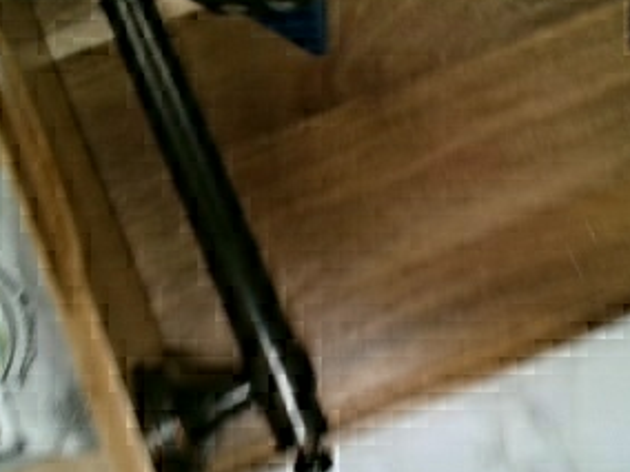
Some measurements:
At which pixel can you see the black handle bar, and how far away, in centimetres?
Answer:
(205, 204), 27 cm
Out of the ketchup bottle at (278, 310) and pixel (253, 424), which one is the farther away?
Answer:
Ketchup bottle not found.
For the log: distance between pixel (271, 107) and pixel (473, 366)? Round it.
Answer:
16 cm.
